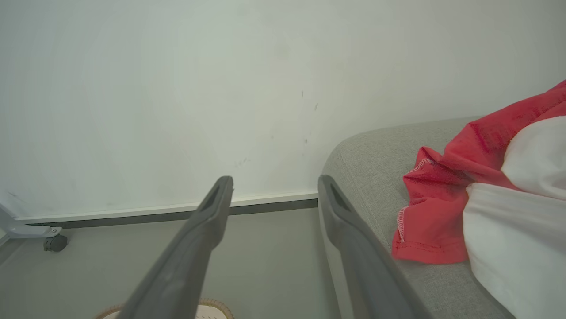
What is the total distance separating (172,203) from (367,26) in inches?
27.85

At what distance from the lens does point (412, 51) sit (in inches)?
17.35

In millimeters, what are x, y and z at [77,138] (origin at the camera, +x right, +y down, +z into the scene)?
(-569, -107, 563)

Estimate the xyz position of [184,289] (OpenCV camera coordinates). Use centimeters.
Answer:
(-3.0, 3.3, 6.3)

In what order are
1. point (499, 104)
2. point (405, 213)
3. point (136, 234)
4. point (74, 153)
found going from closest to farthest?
point (405, 213) < point (499, 104) < point (74, 153) < point (136, 234)

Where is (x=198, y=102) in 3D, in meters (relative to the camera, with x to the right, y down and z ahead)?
(-0.207, -0.178, 0.509)

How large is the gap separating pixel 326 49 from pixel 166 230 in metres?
0.707

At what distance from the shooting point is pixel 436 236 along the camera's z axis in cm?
19.7

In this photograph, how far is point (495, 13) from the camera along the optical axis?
1.283 ft

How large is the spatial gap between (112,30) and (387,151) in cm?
59.0

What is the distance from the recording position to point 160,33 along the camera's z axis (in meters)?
0.431

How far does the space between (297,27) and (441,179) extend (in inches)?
15.20

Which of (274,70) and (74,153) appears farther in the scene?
(74,153)

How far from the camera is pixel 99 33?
1.401 feet

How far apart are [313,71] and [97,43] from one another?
0.472 meters

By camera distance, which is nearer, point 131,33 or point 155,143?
point 131,33

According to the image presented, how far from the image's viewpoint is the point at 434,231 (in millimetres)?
198

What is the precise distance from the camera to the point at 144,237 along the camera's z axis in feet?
2.274

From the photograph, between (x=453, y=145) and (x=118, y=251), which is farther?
(x=118, y=251)

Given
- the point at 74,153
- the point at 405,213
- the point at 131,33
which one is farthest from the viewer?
the point at 74,153

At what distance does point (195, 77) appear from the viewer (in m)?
0.478

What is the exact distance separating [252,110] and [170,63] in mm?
201

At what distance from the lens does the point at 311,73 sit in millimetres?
471
